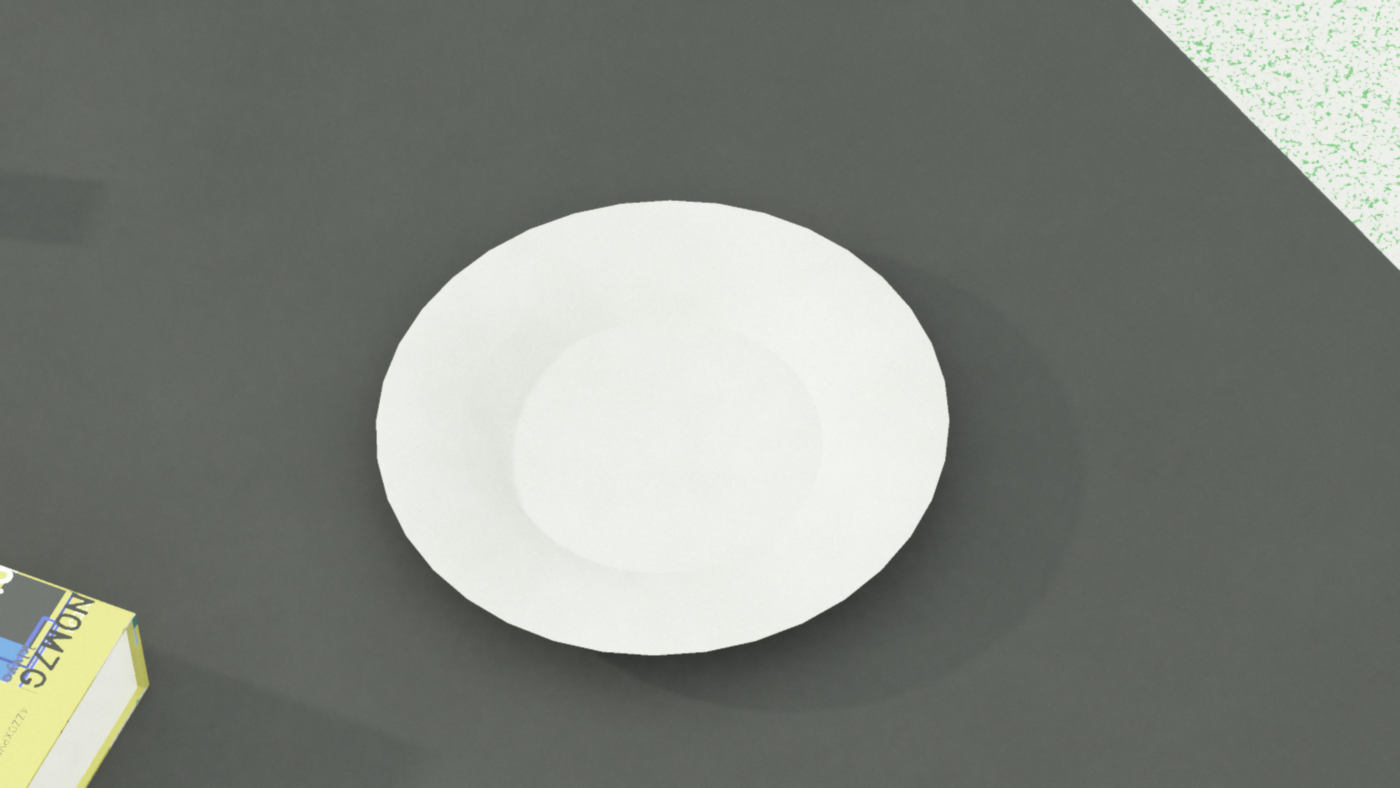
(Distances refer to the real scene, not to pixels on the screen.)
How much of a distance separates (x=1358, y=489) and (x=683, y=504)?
178 millimetres

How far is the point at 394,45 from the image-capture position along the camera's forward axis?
156.4 centimetres

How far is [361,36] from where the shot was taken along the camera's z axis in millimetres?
1566

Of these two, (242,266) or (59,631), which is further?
(242,266)

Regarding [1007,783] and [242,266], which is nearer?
[1007,783]

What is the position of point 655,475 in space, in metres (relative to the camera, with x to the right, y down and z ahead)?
(-0.012, 0.022, 1.462)

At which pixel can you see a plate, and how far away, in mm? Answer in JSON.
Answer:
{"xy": [662, 427], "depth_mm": 1472}

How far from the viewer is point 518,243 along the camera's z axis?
59.03 inches

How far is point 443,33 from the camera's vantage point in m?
1.57

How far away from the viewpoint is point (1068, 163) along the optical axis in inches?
60.20

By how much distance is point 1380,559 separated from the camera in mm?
1443

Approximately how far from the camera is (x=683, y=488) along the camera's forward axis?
145.9 cm

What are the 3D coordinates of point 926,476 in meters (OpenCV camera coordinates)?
(0.059, 0.022, 1.447)

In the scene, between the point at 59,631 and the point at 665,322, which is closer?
the point at 59,631

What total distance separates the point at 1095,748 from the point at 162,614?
0.25 m

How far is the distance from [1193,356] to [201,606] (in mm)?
274

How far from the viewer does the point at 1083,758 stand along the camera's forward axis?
4.618ft

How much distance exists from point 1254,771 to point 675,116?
0.27 m
